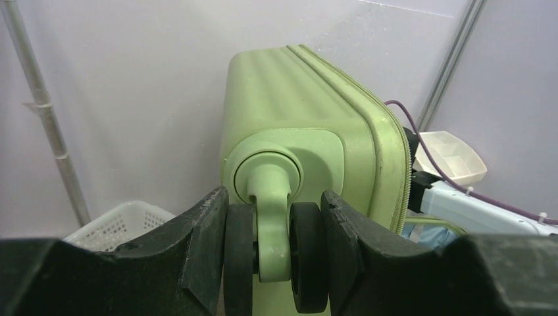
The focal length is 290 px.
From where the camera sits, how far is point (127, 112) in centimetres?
56.5

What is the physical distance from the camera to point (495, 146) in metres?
0.752

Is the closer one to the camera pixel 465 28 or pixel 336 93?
pixel 336 93

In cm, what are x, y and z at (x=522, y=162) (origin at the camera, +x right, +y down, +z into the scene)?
(60.9, 0.7, 70.3)

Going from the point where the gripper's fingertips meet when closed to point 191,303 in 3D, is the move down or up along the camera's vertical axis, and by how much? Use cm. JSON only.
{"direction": "down", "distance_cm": 2.2}

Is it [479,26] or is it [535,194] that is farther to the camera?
[479,26]

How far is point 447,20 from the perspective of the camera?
750 mm

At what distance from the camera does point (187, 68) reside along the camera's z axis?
0.568m

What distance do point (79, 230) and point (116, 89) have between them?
1.067ft

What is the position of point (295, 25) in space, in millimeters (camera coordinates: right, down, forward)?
(35, -289, 609)

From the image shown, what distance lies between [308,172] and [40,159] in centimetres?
60.3

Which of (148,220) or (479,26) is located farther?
(479,26)

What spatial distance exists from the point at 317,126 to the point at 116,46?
49.3 cm

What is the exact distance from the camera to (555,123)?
0.640m

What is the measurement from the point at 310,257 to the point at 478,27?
92.7cm

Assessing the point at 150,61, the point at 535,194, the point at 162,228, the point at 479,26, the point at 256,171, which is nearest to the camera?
the point at 162,228

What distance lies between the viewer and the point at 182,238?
0.079m

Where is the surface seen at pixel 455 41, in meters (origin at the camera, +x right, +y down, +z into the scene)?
(0.497, -0.333, 0.793)

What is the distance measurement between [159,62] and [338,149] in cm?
49.4

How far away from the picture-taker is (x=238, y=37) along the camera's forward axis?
0.576 meters

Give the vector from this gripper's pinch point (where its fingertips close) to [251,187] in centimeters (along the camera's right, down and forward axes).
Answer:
(-1.2, -0.3, 0.0)

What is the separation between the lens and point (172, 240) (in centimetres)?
7.8

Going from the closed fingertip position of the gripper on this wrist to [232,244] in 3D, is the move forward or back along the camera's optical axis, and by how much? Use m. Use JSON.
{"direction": "back", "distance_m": 0.036}

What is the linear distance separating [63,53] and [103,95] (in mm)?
88

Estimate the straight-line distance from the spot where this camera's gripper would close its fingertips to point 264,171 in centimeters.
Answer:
1.3

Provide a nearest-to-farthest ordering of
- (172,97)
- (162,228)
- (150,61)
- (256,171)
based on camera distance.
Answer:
1. (162,228)
2. (256,171)
3. (150,61)
4. (172,97)

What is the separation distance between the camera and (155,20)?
50.7 centimetres
